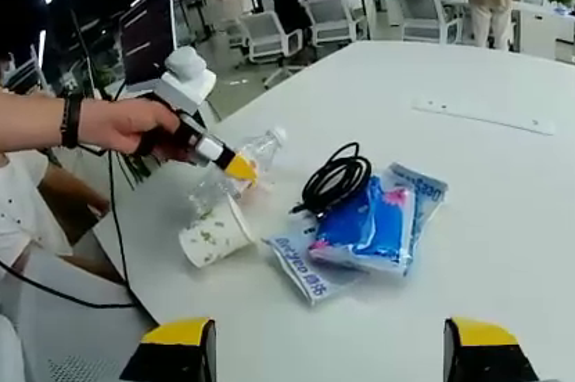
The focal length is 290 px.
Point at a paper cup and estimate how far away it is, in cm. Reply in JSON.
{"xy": [216, 234], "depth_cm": 31.8}
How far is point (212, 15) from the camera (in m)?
4.47
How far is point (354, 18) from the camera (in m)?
2.68
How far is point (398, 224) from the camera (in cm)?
31.0
